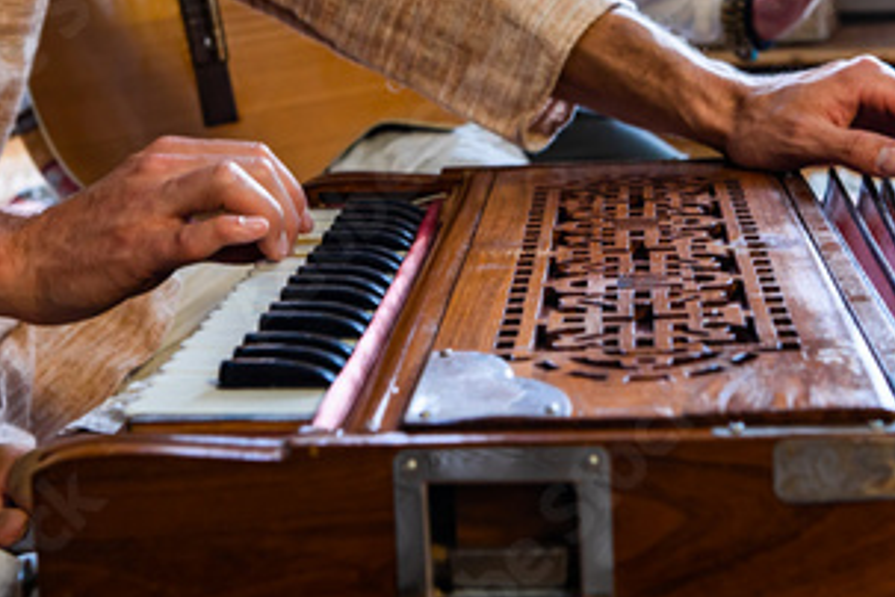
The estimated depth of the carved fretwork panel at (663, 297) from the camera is one hundred twenty-six centimetres.
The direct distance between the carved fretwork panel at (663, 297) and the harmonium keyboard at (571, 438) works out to sixteen centimetres.
